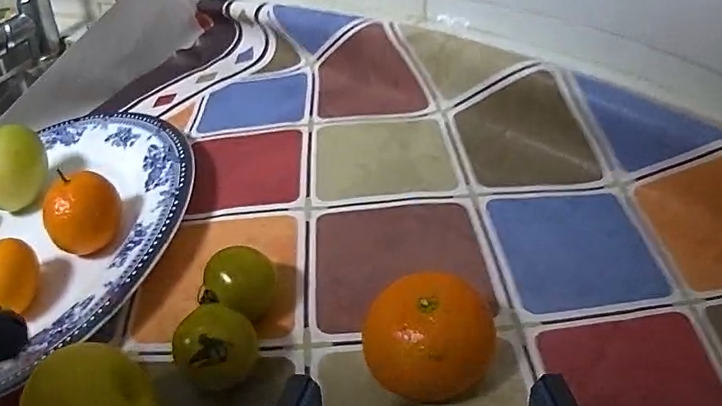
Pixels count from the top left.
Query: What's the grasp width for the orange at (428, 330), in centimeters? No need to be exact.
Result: Something like 4 centimeters.
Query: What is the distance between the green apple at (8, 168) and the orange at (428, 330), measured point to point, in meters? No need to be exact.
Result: Estimated: 0.24 meters.
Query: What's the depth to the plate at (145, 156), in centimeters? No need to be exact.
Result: Its depth is about 25 centimeters.
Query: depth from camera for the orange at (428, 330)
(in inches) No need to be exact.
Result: It's about 6 inches away.
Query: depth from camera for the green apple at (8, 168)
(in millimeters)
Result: Close to 204 millimeters.
